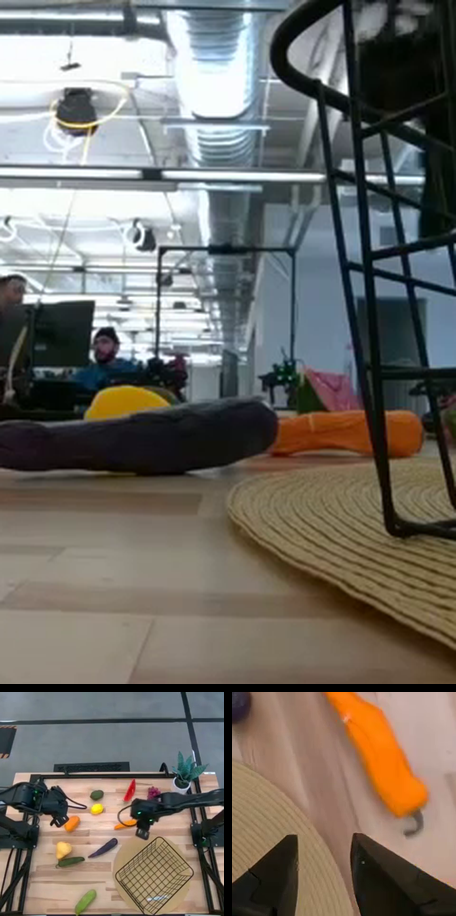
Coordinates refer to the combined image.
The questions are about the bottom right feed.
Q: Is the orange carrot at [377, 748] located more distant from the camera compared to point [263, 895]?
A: Yes.
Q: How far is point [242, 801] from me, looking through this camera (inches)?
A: 9.4 in.
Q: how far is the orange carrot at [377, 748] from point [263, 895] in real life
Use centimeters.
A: 17.5 cm.
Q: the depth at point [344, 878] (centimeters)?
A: 24.7 cm.
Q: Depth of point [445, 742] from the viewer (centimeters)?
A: 24.6 cm.
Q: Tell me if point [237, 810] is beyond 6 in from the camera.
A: Yes.
